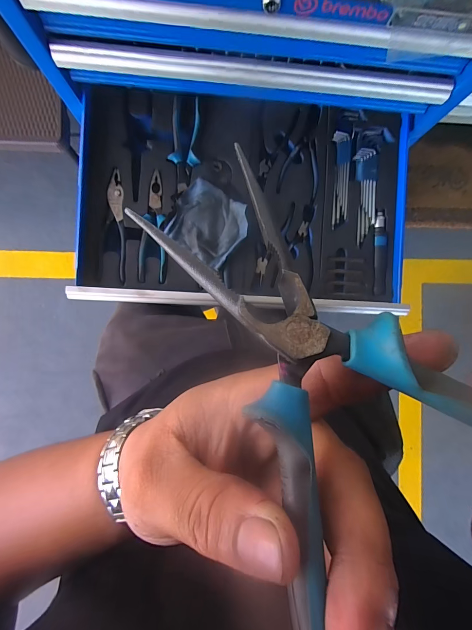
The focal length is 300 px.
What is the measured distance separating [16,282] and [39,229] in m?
0.239

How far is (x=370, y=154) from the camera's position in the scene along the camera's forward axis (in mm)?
579

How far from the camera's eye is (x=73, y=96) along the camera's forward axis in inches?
20.26

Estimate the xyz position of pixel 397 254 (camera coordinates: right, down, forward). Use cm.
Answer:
(30.5, -11.4, 57.4)

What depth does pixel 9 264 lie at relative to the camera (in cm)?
124.0

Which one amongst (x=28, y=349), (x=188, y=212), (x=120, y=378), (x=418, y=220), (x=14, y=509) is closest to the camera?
(x=14, y=509)

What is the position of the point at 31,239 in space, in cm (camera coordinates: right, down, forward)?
(-84.8, -31.2, 126.5)

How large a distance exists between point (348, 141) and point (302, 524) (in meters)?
0.657

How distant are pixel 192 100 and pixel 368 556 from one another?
2.144 ft

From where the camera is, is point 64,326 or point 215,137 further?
point 64,326

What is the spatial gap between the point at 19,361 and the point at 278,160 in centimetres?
124.9

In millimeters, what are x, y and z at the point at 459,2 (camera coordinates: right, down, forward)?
(250, -350, 341)

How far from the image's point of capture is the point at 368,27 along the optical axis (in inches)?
14.04

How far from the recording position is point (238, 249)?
561mm

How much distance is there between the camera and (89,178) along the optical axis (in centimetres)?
53.9

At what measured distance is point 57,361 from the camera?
4.177ft

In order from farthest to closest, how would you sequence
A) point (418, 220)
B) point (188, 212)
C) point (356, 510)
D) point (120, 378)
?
point (418, 220), point (188, 212), point (120, 378), point (356, 510)

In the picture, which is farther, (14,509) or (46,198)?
(46,198)

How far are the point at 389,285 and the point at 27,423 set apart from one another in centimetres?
148.4

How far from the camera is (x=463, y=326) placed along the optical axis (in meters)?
1.580

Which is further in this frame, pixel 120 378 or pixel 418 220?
pixel 418 220

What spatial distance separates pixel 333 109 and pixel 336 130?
42 mm

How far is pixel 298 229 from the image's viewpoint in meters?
0.579
